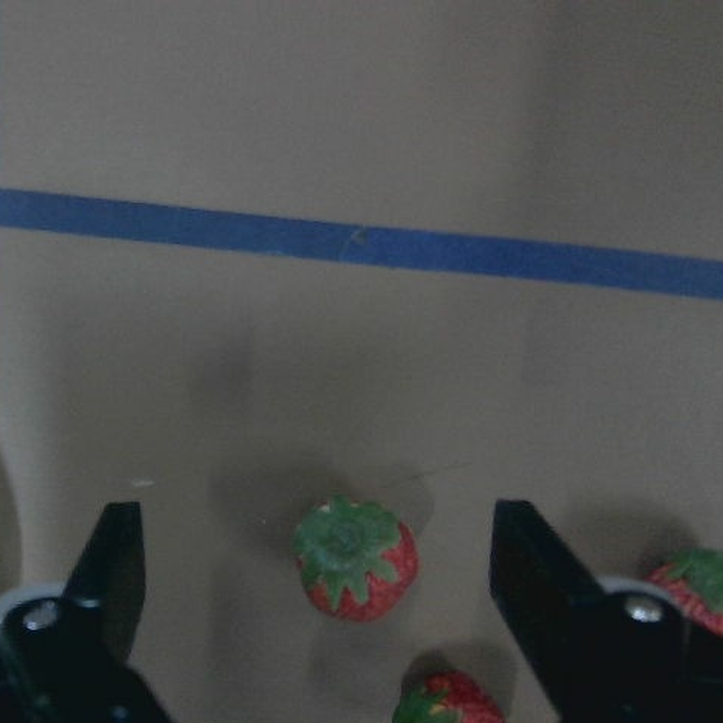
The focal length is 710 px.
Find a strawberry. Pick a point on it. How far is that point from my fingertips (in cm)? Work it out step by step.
Where the fingertips would meet: at (316, 536), depth ≈ 15.9 cm
Strawberry: at (356, 549), depth ≈ 17.6 cm
Ahead = object depth - fingertip depth = 17.6 - 15.9 = 1.7 cm
Right of the fingertips ≈ 1.1 cm
Down from the fingertips ≈ 0.7 cm
Straight-line distance = sqrt(ahead^2 + right^2 + down^2) = sqrt(1.7^2 + 1.1^2 + 0.7^2) = 2.1 cm
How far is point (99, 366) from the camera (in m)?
0.190
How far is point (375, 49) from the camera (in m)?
0.166
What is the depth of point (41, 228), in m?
0.180
